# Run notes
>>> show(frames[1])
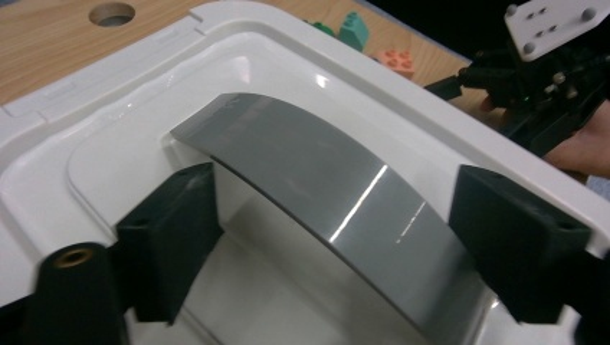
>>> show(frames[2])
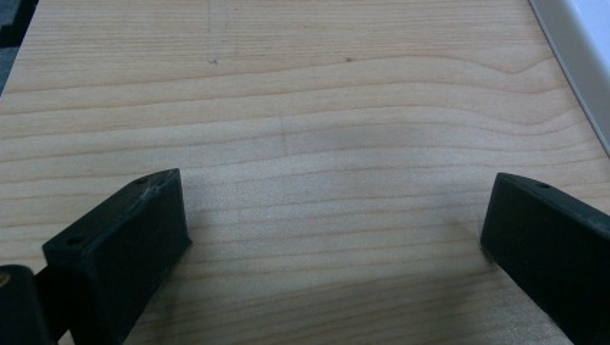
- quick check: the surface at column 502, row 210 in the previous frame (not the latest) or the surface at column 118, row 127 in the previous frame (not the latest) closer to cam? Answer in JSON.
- {"result": "surface at column 502, row 210 in the previous frame (not the latest)"}
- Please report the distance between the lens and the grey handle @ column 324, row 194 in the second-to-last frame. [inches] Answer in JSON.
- {"result_in": 3}
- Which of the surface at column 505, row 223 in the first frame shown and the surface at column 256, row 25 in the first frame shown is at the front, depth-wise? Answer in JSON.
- {"result": "surface at column 505, row 223 in the first frame shown"}
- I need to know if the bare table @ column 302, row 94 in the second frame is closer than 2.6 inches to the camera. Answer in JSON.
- {"result": false}
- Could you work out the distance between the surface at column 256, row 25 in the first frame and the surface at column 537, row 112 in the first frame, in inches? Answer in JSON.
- {"result_in": 9}
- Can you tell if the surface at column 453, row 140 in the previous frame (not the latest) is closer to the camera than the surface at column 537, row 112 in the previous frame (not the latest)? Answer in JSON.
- {"result": true}
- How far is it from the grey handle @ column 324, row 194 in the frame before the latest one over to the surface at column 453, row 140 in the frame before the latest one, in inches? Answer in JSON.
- {"result_in": 4}
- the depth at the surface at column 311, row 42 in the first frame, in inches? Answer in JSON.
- {"result_in": 7}
